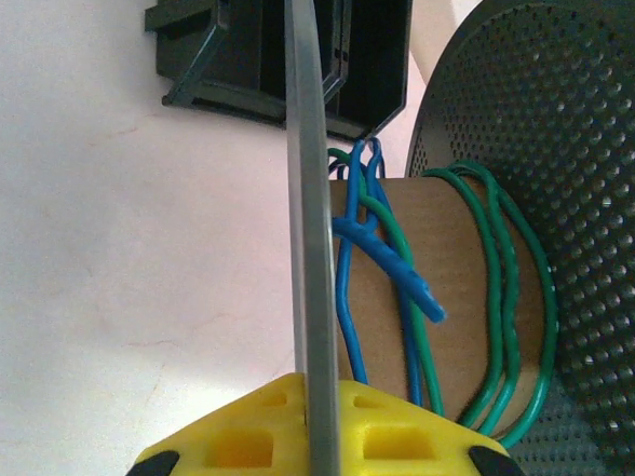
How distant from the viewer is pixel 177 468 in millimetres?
60

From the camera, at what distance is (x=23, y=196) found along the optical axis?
238 mm

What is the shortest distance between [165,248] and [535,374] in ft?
0.883

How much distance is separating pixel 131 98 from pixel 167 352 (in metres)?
0.186

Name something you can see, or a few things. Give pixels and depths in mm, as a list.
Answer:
- black box (273, 53): 360 mm

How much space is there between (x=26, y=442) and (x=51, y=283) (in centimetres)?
9.6

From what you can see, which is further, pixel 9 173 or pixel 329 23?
pixel 329 23

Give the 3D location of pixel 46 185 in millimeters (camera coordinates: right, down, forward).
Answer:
(-158, -31, 247)

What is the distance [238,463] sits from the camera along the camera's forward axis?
68 millimetres

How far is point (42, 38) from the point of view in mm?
238

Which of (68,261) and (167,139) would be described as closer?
(68,261)

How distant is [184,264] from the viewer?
32.9cm

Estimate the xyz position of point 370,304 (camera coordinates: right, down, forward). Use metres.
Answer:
(0.013, 0.016, 0.104)

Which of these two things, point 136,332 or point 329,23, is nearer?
point 136,332

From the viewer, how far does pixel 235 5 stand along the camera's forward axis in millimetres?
340

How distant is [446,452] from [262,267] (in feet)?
1.130

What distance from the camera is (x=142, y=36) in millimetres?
283

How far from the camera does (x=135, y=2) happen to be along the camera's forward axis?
0.278m
